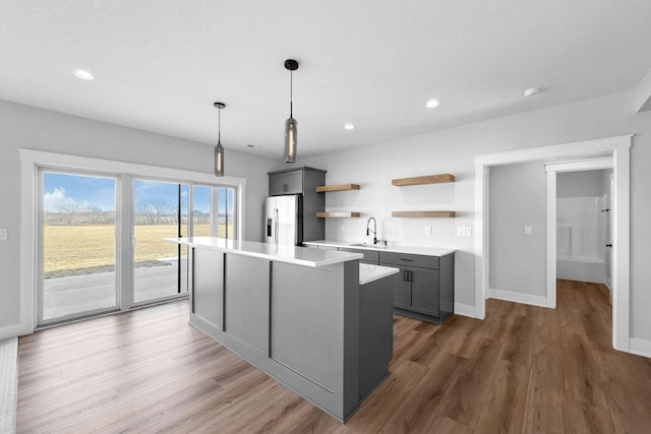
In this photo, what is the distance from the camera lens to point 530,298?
14.1ft

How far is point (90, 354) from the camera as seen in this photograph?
2.72m

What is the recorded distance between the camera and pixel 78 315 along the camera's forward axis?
3623 millimetres

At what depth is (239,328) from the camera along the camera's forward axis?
273 cm

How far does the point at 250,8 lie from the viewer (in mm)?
1705

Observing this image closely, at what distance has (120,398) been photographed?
207 cm

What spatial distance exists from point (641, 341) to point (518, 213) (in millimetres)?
2079

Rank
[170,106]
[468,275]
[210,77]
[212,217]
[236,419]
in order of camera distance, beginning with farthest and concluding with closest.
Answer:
[212,217]
[468,275]
[170,106]
[210,77]
[236,419]

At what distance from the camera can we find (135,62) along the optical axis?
229cm

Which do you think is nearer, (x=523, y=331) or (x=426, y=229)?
(x=523, y=331)

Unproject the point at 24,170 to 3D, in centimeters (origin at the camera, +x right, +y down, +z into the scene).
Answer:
(-333, -52, 316)

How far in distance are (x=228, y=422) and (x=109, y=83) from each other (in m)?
3.03

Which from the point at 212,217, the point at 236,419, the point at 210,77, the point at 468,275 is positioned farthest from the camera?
the point at 212,217

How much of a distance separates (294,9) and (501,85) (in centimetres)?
209

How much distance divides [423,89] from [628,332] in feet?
10.2

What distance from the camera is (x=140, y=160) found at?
13.2 ft

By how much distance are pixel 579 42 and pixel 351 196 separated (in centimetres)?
347

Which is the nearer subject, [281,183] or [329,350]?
[329,350]

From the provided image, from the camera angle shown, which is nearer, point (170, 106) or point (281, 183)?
point (170, 106)

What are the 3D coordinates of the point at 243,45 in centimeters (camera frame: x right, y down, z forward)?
(-59, -124, 206)

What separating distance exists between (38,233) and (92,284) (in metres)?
0.89

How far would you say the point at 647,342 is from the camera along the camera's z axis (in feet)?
8.95

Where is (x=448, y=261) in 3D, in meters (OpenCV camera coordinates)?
(1.60, 0.58, 3.72)
